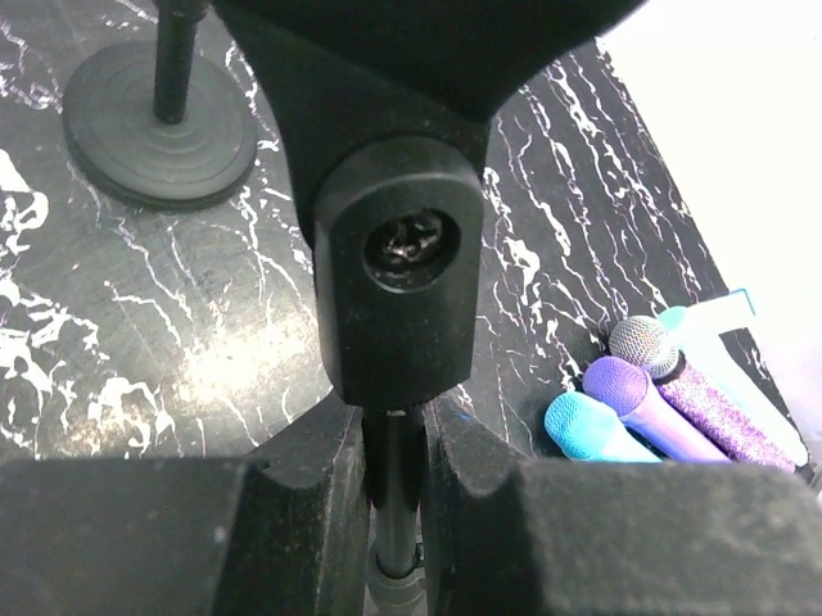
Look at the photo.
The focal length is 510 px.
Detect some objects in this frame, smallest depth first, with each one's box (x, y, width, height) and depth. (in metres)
- blue microphone: [545, 391, 115, 71]; 0.365 m
- purple microphone: [583, 357, 147, 105]; 0.395 m
- purple glitter microphone: [609, 317, 186, 155]; 0.420 m
- light turquoise microphone: [656, 307, 152, 159]; 0.456 m

